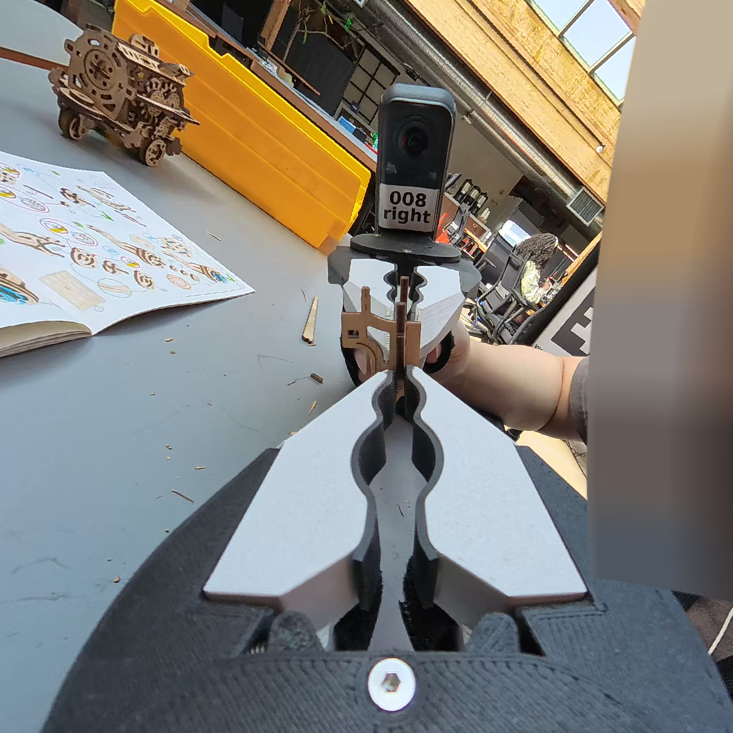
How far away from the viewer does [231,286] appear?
0.325 meters

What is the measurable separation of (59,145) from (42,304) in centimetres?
22.7

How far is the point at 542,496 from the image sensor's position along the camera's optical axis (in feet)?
0.250

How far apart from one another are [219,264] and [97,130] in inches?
7.45

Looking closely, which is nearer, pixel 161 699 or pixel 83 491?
pixel 161 699

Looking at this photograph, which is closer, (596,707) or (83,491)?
(596,707)

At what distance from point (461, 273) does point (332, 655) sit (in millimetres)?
221

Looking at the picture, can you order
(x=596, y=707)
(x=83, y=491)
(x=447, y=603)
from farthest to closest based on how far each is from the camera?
(x=83, y=491) > (x=447, y=603) > (x=596, y=707)

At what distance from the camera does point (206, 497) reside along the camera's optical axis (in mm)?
168

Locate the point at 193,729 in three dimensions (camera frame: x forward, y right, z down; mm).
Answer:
(44, -20, 42)

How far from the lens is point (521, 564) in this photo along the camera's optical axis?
63mm

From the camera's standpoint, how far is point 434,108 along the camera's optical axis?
0.777ft

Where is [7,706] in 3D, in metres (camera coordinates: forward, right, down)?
(0.095, -0.084, 0.081)

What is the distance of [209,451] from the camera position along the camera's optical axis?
188 mm

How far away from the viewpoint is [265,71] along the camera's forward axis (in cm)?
150.7

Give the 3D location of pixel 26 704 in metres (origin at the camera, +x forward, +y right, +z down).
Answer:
(0.096, -0.082, 0.082)

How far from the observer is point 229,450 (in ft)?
0.640

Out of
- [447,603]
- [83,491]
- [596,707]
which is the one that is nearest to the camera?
[596,707]

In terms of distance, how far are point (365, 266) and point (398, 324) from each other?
0.097m

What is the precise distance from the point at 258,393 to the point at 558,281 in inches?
152.56

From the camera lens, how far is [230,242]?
0.393m

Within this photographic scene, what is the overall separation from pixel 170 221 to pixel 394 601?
33.1 cm
